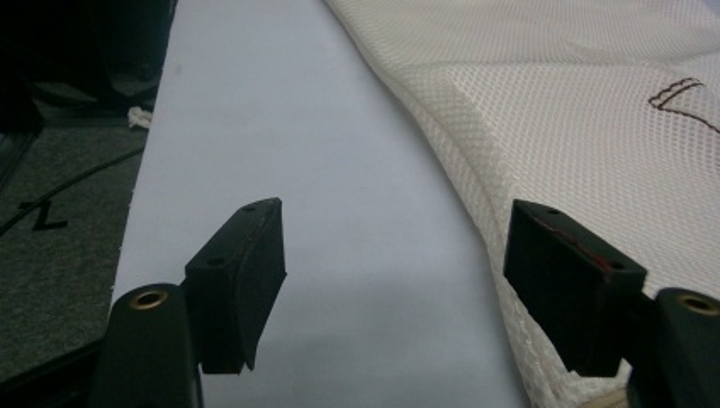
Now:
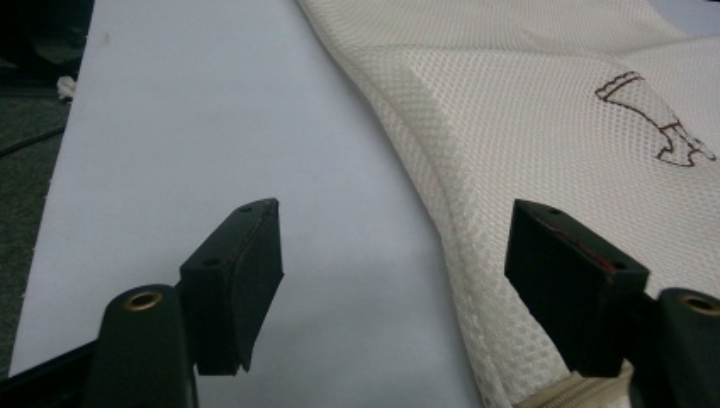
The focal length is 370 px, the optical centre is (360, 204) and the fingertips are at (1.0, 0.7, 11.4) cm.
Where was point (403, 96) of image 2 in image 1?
[447, 109]
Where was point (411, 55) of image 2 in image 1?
[454, 71]
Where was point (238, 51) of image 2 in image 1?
[290, 75]
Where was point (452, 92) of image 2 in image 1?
[495, 105]
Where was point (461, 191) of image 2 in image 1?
[505, 198]
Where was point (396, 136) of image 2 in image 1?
[440, 148]
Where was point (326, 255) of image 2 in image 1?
[371, 262]
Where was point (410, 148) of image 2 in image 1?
[454, 159]
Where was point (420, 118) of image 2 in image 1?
[463, 130]
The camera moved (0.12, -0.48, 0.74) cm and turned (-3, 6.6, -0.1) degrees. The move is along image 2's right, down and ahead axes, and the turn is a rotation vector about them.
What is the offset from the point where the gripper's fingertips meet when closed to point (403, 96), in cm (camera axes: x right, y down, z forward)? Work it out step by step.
Match in image 1: (447, 109)
Lens distortion: small
Without the rotation = (447, 109) rotated by (3, -6.6, 0.1) degrees = (404, 90)
Disparity in y = 90 - 96 = -6 px, too small to triangulate
Depth by eye ≈ 18.9 cm
Right of the camera = (x - centre x) * depth / focal length = (403 - 360) * 18.9 / 370 = 2.2 cm
Down from the camera = (y - centre y) * depth / focal length = (96 - 204) * 18.9 / 370 = -5.5 cm
From the fingertips = (right, down, depth) - fingertips = (2.2, -5.5, 18.9) - (1.0, 0.7, 11.4) = (1.2, -6.2, 7.5) cm
Between the fingers? no
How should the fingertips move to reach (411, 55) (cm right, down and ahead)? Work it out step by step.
Match in image 1: (454, 71)
Lens distortion: small
Without the rotation = (454, 71) rotated by (3, -6.6, 0.1) degrees = (411, 52)
Disparity in y = 52 - 55 = -3 px, too small to triangulate
Depth by eye ≈ 21.4 cm
Right of the camera = (x - centre x) * depth / focal length = (411 - 360) * 21.4 / 370 = 2.9 cm
Down from the camera = (y - centre y) * depth / focal length = (55 - 204) * 21.4 / 370 = -8.6 cm
From the fingertips = (right, down, depth) - fingertips = (2.9, -8.6, 21.4) - (1.0, 0.7, 11.4) = (1.9, -9.3, 10.0) cm
Between the fingers? no
